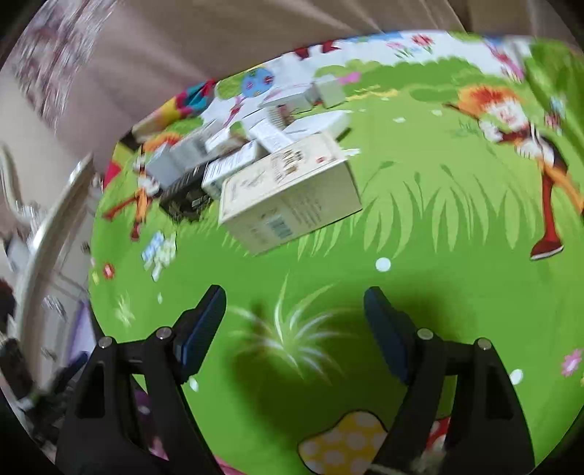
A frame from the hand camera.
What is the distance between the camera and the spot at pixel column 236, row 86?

It's about 0.489 m away.

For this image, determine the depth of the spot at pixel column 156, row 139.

The camera is 0.418 m from the spot at pixel column 156, row 139.

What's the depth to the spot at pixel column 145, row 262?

Close to 0.269 m.

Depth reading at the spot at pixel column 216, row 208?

Its depth is about 0.256 m.

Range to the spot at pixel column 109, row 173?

That's 0.348 m.

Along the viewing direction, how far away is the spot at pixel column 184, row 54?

It's 0.416 m away.

